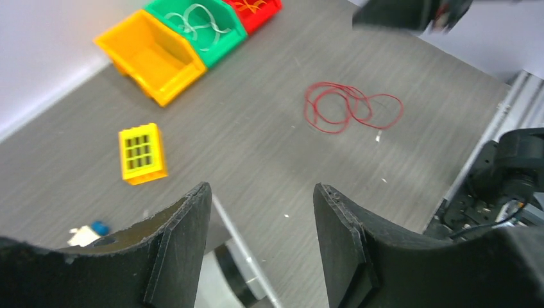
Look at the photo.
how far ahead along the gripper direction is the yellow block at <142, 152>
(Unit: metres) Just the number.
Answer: 0.231
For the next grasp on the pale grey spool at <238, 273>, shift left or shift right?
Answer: left
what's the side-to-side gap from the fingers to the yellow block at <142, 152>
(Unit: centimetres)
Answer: left by 22.1
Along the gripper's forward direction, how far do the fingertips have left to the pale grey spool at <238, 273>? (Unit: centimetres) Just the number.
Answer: 1.5
